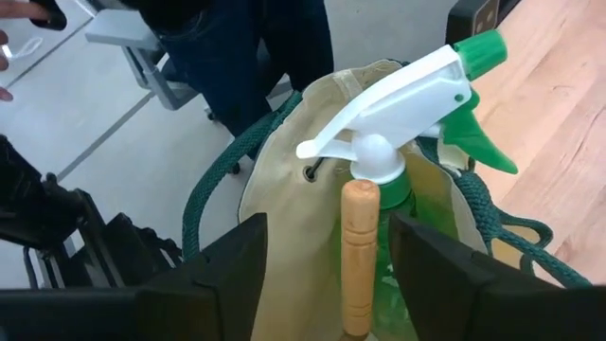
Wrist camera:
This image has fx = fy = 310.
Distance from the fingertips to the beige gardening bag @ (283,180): 5 cm.
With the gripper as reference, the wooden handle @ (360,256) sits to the right.
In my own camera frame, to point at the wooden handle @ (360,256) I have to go down.
